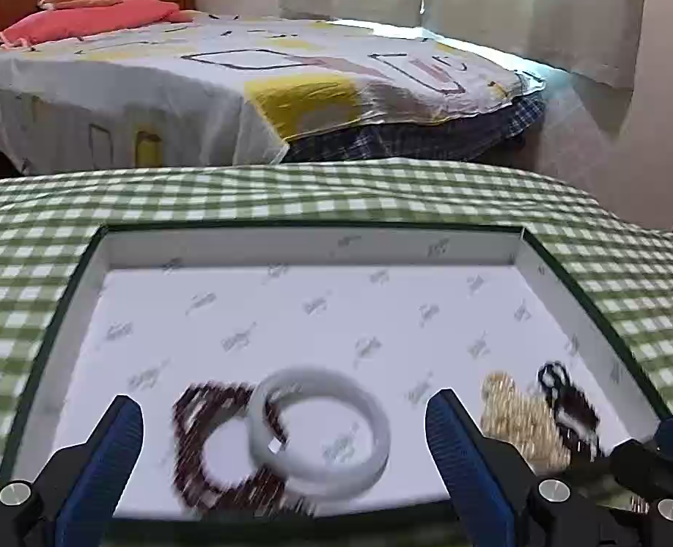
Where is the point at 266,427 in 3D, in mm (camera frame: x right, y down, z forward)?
(-29, 66, 185)

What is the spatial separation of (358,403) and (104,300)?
0.576 ft

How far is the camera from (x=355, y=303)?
298 mm

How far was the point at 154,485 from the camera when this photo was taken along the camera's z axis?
172 millimetres

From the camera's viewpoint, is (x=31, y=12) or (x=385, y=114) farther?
(x=31, y=12)

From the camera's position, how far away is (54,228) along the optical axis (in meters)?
0.34

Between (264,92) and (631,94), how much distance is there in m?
1.50

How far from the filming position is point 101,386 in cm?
21.1

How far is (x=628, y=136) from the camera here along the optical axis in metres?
1.40

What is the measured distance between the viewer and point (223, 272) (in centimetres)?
30.8

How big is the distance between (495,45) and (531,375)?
5.292 feet

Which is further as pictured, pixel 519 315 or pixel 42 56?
pixel 42 56

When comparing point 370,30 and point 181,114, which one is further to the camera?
point 370,30

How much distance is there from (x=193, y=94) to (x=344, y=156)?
0.26 metres

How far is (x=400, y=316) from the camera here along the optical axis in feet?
0.95

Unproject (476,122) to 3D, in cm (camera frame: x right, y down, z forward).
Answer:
(38.4, -40.6, 113.0)

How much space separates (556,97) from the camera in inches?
59.70
